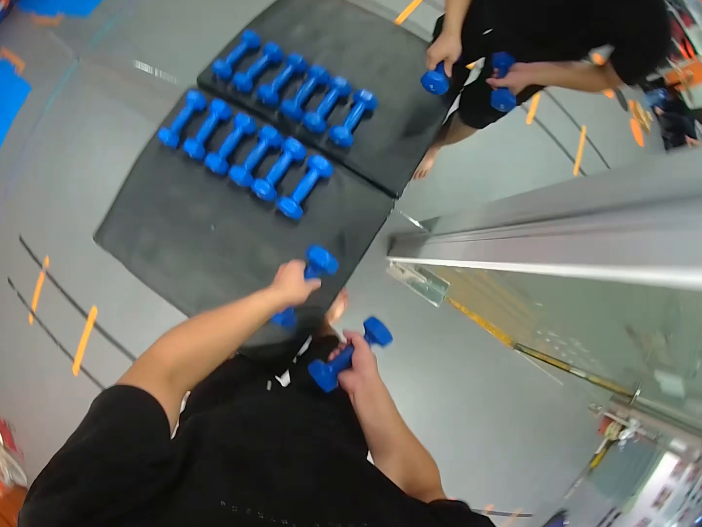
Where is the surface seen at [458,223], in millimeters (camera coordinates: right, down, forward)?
(324, -119, 862)

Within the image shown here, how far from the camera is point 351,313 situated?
5.877 feet

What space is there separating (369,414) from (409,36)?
114.6 centimetres

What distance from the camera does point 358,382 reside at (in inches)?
19.69

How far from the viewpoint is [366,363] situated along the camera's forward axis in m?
0.519

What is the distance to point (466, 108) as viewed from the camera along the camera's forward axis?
0.924 m

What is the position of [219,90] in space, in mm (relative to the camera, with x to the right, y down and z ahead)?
(-396, -542, 760)

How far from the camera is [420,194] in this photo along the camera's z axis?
4.736 ft

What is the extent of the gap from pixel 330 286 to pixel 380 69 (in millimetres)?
710

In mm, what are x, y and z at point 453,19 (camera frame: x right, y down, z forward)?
(262, -567, 505)

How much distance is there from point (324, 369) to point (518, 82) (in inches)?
32.53

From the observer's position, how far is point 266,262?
2.581 feet

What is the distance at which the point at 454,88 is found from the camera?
90.6 cm

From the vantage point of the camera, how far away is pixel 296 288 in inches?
20.61

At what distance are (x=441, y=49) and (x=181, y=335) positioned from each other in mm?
787

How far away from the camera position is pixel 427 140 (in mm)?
856
